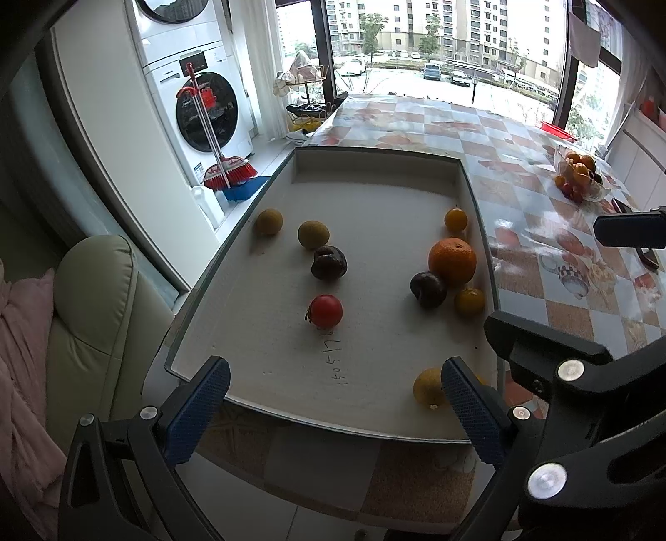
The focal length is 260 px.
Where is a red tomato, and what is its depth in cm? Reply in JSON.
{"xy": [325, 310], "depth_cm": 16.8}
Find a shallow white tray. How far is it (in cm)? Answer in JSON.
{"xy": [375, 167], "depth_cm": 28.5}
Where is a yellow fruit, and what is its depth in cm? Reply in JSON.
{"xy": [429, 388], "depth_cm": 13.0}
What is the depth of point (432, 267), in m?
0.18
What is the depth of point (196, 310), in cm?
16.7
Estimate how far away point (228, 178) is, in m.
1.14
